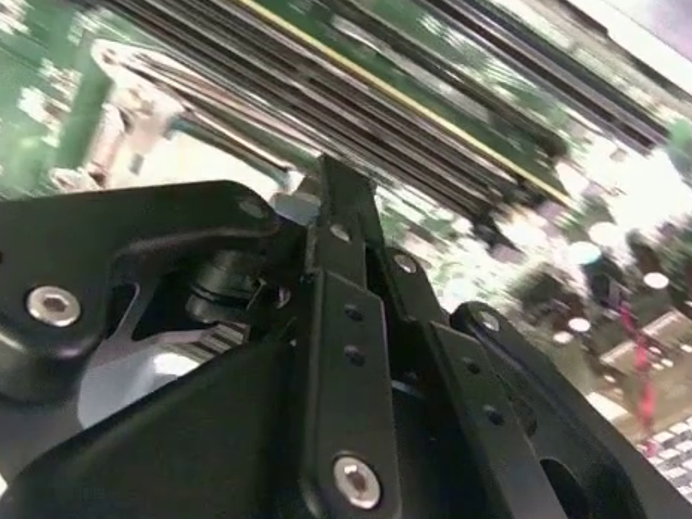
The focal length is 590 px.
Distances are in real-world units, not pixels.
The spot at (x=310, y=136) lies at a distance from the spot at (x=516, y=130) of about 0.062 metres.
The spot at (x=8, y=21) lies at a distance from the spot at (x=588, y=234) of about 0.196 metres.
The spot at (x=431, y=225) lies at a distance from the spot at (x=504, y=294) of about 0.042 metres.
Between the spot at (x=504, y=294) and the spot at (x=388, y=170), the one lying at greater depth is the spot at (x=504, y=294).
From the camera's viewpoint, the farther of the spot at (x=8, y=21) and the spot at (x=588, y=234) is the spot at (x=588, y=234).
Measured from the camera, the spot at (x=516, y=130) is 0.177 metres away.
